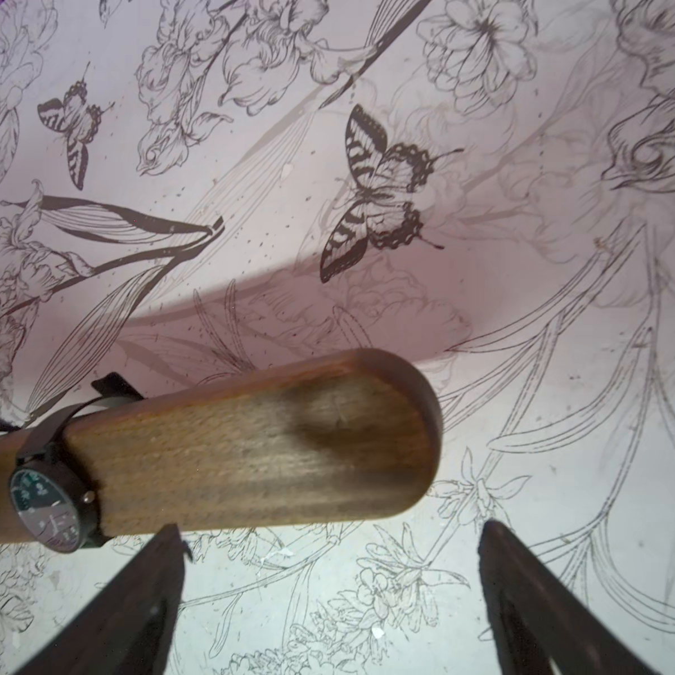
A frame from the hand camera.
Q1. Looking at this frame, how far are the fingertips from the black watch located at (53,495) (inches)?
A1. roughly 4.9 inches

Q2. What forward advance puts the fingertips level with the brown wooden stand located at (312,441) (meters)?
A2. roughly 0.028 meters

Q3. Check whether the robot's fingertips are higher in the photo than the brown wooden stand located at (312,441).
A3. no

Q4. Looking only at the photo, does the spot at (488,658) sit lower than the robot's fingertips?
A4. yes

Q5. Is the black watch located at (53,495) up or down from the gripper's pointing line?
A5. down

